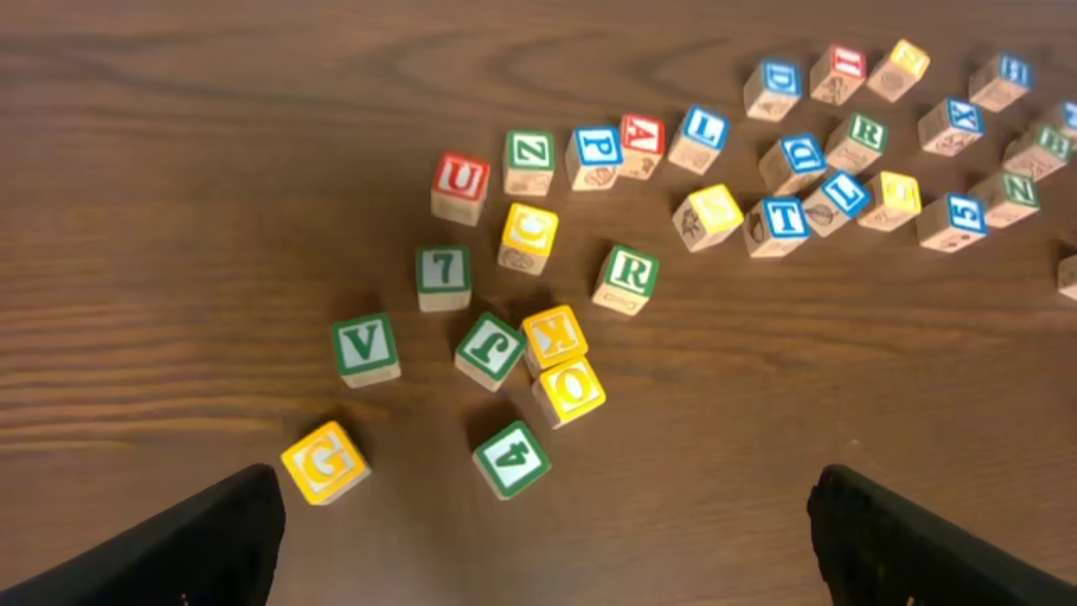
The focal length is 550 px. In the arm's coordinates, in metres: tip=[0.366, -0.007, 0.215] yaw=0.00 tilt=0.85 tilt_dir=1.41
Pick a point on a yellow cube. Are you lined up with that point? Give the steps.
Yellow cube: pixel (327, 465)
Where the gripper would land if lowered straight down: (465, 513)
Offset right in the image ≈ -0.071 m
Offset up in the image ≈ 0.021 m
Image right, in the arm's axes = (cos(yaw), sin(yaw)) = (cos(0.00), sin(0.00)) = (1.000, 0.000)
Image up, in the arm's axes = (-sin(yaw), cos(yaw)) = (0.000, 1.000)
Move = offset right × image right + offset up × image up = -0.071 × (1.000, 0.000) + 0.021 × (0.000, 1.000) = (-0.071, 0.021) m
Target = tip + move = (0.366, -0.007) + (-0.071, 0.021) = (0.295, 0.014) m
Distance to move = √((-0.071)² + 0.021²) = 0.074 m
Lined up (within 0.02 m)? 0.074 ≥ 0.02, so no
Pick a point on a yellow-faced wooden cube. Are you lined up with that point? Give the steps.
Yellow-faced wooden cube: pixel (529, 234)
Where the gripper would land if lowered straight down: (465, 513)
Offset right in the image ≈ 0.027 m
Offset up in the image ≈ 0.158 m
Image right, in the arm's axes = (cos(yaw), sin(yaw)) = (cos(0.00), sin(0.00)) = (1.000, 0.000)
Image up, in the arm's axes = (-sin(yaw), cos(yaw)) = (0.000, 1.000)
Move = offset right × image right + offset up × image up = 0.027 × (1.000, 0.000) + 0.158 × (0.000, 1.000) = (0.027, 0.158) m
Target = tip + move = (0.366, -0.007) + (0.027, 0.158) = (0.393, 0.151) m
Distance to move = √(0.027² + 0.158²) = 0.160 m
Lined up (within 0.02 m)? 0.160 ≥ 0.02, so no
